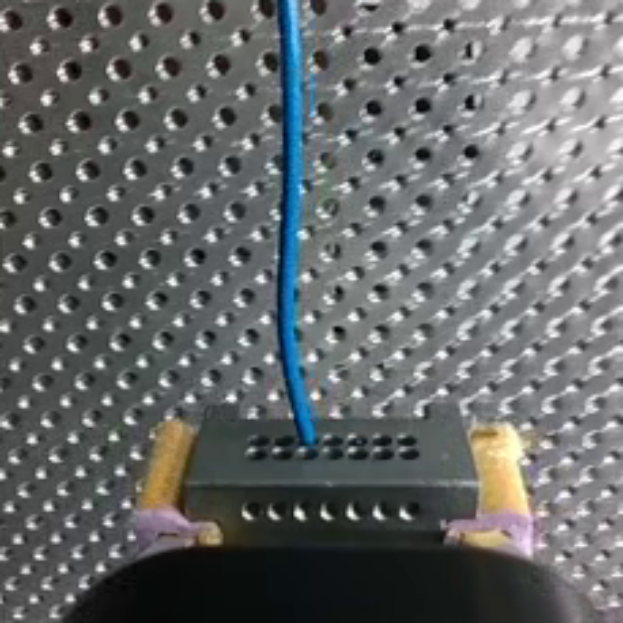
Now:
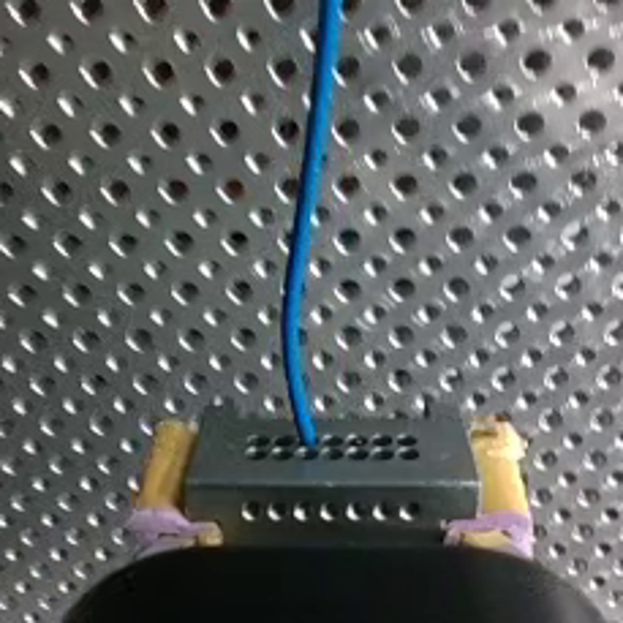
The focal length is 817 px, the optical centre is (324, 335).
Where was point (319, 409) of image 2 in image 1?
hidden
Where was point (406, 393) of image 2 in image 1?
hidden
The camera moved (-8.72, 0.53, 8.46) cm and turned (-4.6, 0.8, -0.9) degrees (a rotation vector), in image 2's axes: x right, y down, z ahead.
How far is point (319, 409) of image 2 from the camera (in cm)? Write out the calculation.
Same point in image 1: hidden, so can't triangulate
Estimated depth: about 32.6 cm
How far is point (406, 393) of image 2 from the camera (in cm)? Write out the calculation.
Same point in image 1: hidden, so can't triangulate
Estimated depth: about 32.0 cm
